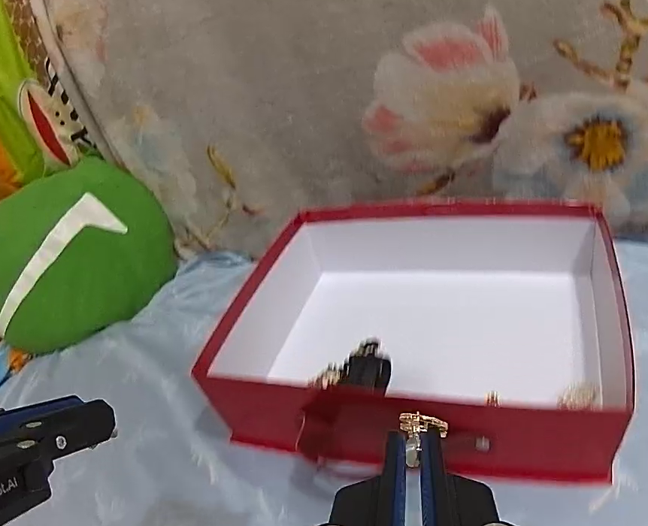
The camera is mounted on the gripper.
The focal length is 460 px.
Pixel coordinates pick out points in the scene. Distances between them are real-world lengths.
The straight-line distance between the spot at pixel (220, 148) and the spot at pixel (116, 300) is 28.6 centimetres.
When the spot at pixel (220, 148) and the spot at pixel (399, 119) are compared by distance to the camera, the closer is the spot at pixel (399, 119).
The spot at pixel (116, 300) appears at a camera distance of 68.7 centimetres.
The distance from the camera to the spot at pixel (437, 137) is 50.0 centimetres.
The distance between the camera and the spot at pixel (267, 311) comes out to 47.0 centimetres.
The spot at pixel (196, 176) is at a depth of 66.4 centimetres.
The spot at pixel (108, 467) lies at roughly 40.3 centimetres from the camera.
